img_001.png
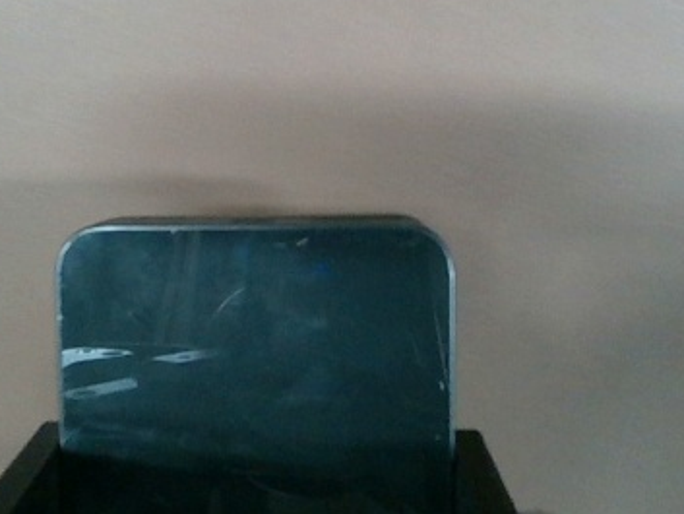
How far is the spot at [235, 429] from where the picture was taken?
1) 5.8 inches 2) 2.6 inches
1
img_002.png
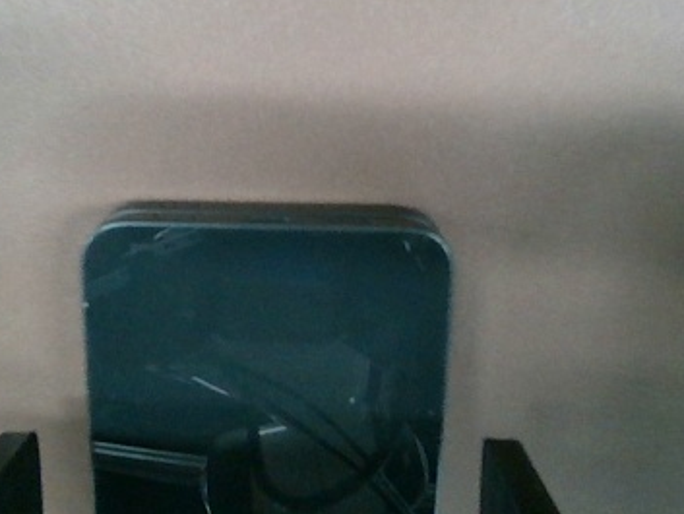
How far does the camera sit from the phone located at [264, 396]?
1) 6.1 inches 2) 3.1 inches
1
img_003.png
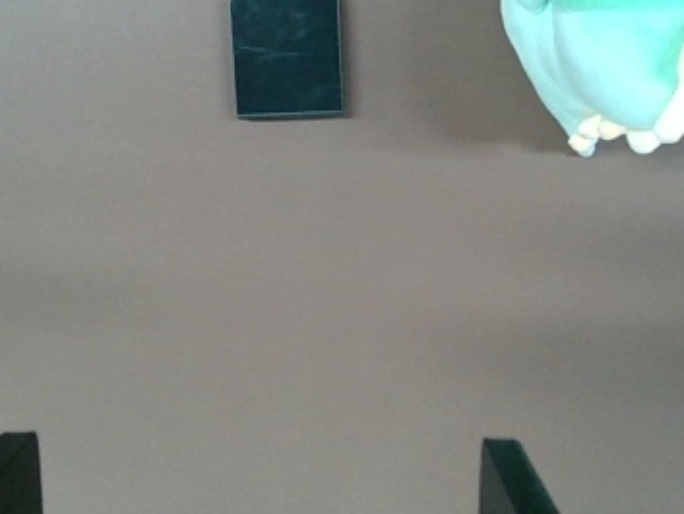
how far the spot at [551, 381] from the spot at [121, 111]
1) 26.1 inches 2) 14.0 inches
2
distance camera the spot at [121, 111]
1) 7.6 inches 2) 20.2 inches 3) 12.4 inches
2
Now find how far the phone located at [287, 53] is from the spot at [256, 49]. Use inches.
0.8 inches
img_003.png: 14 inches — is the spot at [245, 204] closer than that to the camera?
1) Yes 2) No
2
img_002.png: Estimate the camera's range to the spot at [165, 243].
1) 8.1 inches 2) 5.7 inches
2
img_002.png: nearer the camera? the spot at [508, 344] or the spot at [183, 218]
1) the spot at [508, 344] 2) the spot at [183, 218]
2
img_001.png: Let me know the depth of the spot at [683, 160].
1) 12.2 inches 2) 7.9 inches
2
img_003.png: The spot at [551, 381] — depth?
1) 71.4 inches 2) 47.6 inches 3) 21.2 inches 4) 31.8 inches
3
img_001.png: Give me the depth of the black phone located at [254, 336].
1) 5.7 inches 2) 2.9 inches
1
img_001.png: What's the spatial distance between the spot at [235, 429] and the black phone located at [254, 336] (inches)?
0.7 inches
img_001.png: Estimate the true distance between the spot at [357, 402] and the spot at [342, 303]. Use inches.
0.8 inches
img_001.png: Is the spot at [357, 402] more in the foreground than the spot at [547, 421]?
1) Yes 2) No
1
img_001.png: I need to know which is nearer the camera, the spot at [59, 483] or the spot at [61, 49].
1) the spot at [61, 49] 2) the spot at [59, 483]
2
